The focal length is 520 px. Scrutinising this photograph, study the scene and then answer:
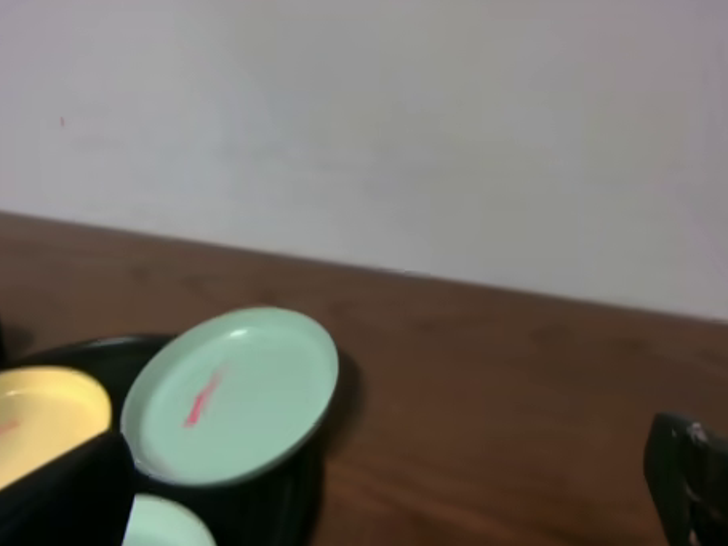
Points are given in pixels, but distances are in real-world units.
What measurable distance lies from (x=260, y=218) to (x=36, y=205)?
41.2 centimetres

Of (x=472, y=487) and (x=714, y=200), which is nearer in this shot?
(x=472, y=487)

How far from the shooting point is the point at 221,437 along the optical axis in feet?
1.38

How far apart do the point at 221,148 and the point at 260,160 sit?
56mm

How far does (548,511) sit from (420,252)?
0.35m

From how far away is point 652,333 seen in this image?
1.843 ft

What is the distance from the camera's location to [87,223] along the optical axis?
2.713ft

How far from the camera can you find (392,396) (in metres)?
0.48

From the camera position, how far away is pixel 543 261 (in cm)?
61.3

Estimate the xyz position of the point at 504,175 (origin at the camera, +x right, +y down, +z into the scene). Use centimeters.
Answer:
(15.8, -11.0, 58.0)

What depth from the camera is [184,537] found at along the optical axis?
0.34m

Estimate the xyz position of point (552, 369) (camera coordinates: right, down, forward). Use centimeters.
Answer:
(18.8, 9.6, 51.3)

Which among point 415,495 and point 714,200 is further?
point 714,200

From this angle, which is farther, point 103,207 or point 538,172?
point 103,207

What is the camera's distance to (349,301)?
0.62 meters

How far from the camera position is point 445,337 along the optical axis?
560 millimetres

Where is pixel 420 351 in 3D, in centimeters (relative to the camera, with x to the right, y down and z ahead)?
(5.8, 8.1, 53.8)

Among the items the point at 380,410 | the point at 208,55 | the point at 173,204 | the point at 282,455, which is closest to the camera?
the point at 282,455

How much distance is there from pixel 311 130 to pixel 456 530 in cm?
46.3

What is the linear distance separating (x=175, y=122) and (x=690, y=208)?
62.4 cm

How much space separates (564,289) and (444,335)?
0.564 ft

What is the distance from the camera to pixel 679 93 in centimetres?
49.1

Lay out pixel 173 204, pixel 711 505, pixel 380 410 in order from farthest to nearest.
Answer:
pixel 173 204
pixel 380 410
pixel 711 505
